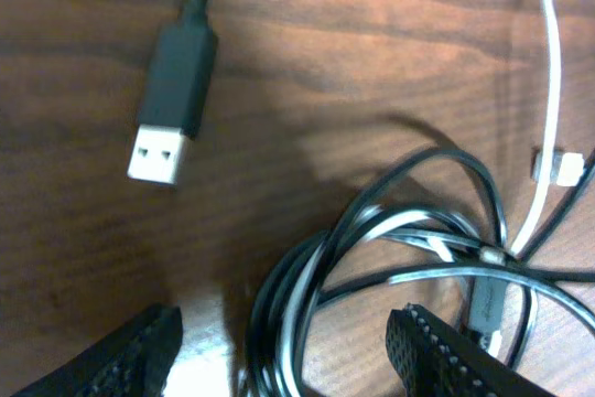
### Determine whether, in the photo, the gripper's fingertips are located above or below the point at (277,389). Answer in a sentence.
In the photo, the gripper's fingertips are above the point at (277,389).

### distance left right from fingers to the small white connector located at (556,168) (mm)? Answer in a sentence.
Laterally, the small white connector located at (556,168) lies away from the gripper tips by 131 millimetres right.

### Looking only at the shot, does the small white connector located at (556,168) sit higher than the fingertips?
Yes.

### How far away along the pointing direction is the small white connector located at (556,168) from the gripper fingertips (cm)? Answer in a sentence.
For the fingertips to be even with the small white connector located at (556,168), the arm must advance 8.9 centimetres.

